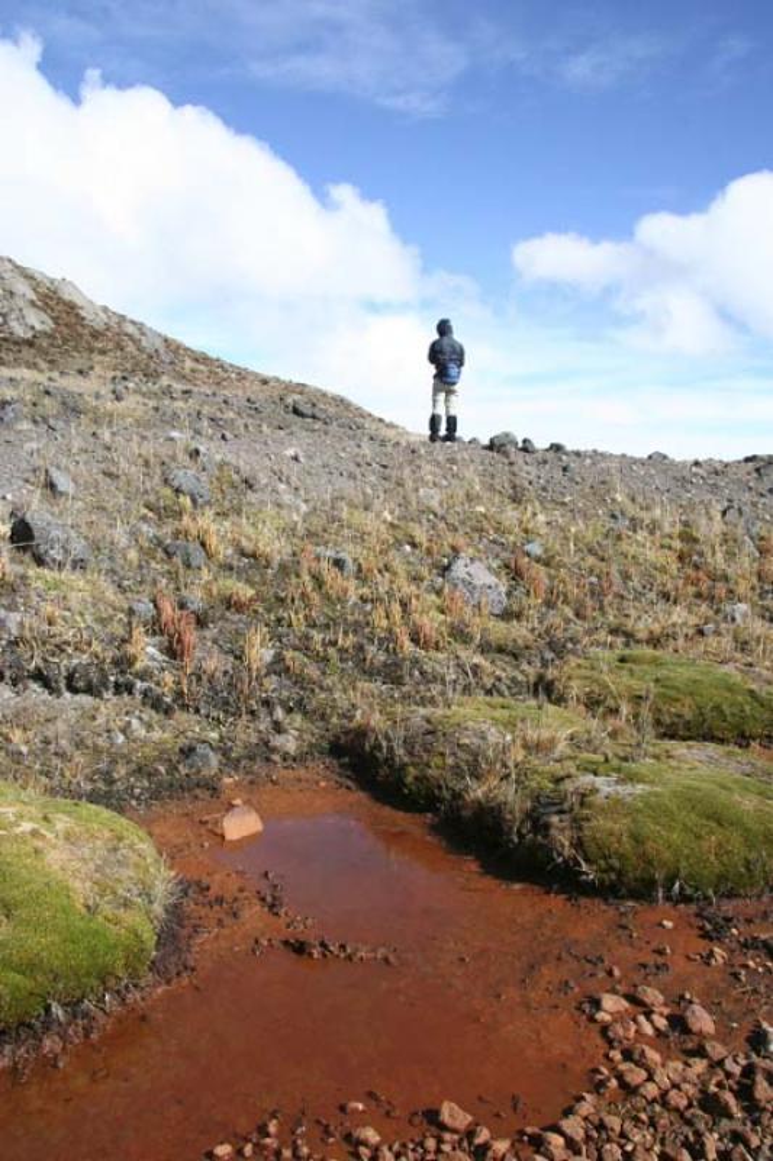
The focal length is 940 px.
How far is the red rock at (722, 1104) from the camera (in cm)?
516.8
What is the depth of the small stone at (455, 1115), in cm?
503.5
